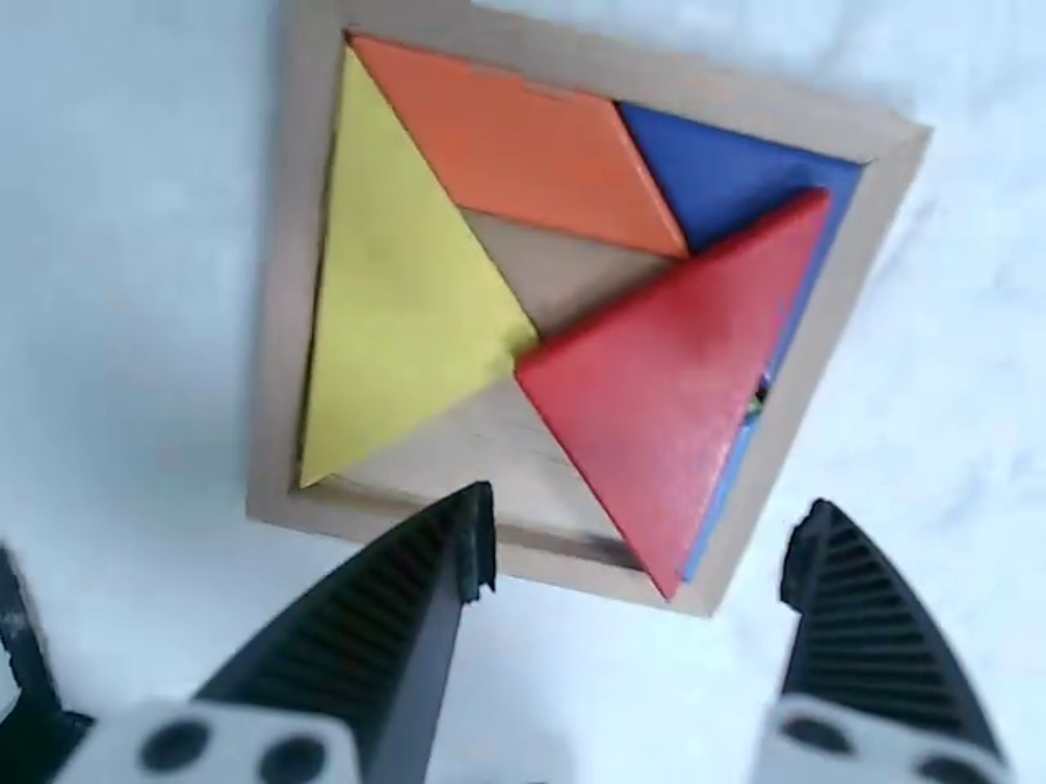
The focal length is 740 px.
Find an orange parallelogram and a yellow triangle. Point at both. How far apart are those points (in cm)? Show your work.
Orange parallelogram: pixel (515, 138), depth ≈ 14.7 cm
Yellow triangle: pixel (394, 312), depth ≈ 16.0 cm
Offset in the image plane ≈ 4.2 cm
Depth offset = 16.0 − 14.7 = 1.3 cm
Straight-line distance = √(offset in the image plane² + depth offset²) = √(4.2² + 1.3²) = 4.4 cm
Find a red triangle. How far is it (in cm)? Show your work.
Pixel: (679, 384)
Edges: (572, 325), (752, 398)
Span in pixels = √((752 − 572)² + (398 − 325)²) = 194 px
Actual span ≈ 4.3 cm
Depth = focal length × actual span / span in pixels = 740 × 4.3 / 194 = 16.4 cm
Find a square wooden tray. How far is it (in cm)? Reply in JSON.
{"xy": [296, 245], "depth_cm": 16.2}
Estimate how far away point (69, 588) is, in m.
0.215
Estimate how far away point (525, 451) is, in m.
0.186
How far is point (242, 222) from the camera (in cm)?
16.6
